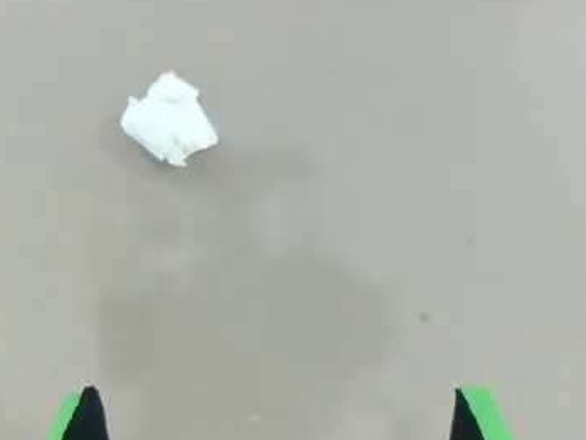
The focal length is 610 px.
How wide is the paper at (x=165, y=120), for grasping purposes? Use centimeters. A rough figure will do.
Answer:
Approximately 4 cm.
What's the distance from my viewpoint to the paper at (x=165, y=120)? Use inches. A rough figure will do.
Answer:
Approximately 13 in.
